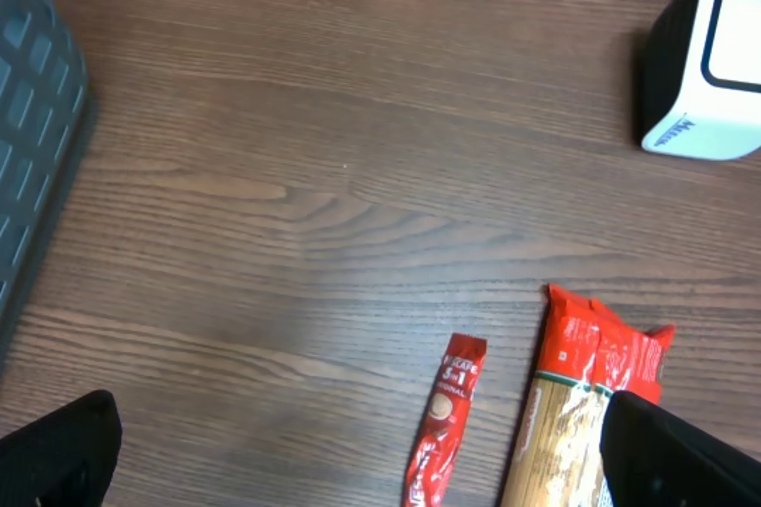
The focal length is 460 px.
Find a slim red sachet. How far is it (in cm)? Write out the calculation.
Position in the image: (429, 473)
Endpoints: (425, 417), (464, 429)
Apparent size = sqrt((464 - 425)^2 + (429 - 417)^2) = 41 px
Physical size ≈ 2.7 cm
Depth = focal length * physical size / apparent size = 460 * 2.7 / 41 = 30.3 cm
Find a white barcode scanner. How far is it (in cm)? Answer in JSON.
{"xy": [723, 64], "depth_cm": 32.0}
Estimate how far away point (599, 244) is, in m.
0.359
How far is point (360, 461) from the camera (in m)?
0.314
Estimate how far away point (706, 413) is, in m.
0.334
